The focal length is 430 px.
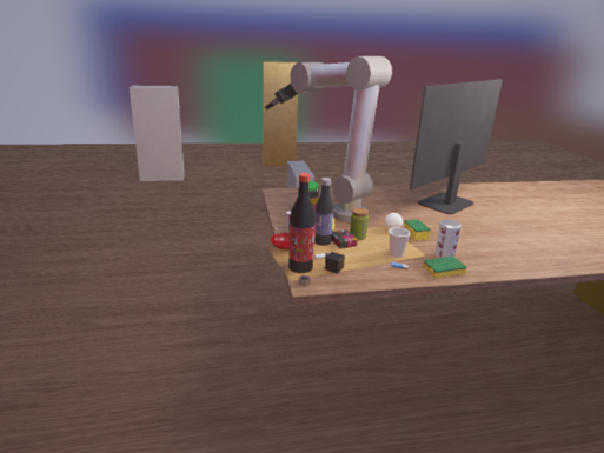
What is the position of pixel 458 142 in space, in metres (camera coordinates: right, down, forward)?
(0.643, -0.343, 1.736)

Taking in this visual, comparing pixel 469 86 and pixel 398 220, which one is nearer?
pixel 398 220

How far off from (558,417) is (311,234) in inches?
54.52

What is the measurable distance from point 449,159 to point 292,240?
0.87 m

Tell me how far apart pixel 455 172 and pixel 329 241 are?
687 millimetres

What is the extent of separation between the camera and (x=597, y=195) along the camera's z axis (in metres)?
2.05

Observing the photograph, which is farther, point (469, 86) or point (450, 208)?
point (450, 208)

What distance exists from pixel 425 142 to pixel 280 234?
64.3 centimetres

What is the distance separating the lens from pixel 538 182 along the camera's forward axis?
2204 millimetres

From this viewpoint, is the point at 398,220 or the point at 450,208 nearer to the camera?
the point at 398,220

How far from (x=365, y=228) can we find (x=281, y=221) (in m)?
0.33

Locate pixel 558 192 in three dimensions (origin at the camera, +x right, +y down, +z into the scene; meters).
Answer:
(1.260, -0.168, 2.078)

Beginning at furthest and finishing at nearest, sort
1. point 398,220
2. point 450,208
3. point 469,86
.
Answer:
point 450,208
point 469,86
point 398,220

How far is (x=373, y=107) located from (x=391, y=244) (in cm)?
48.6

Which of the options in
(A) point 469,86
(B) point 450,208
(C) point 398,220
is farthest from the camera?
(B) point 450,208

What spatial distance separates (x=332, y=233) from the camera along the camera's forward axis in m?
1.49

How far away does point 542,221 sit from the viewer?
173.3 centimetres

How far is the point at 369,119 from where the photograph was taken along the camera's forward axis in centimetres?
149.6

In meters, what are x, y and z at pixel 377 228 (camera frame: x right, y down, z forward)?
(0.284, 0.009, 1.609)

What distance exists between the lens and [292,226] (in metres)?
1.24

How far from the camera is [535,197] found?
2.00 metres

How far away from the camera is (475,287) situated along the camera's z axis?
1.29m

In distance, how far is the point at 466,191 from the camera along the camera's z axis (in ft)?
6.70
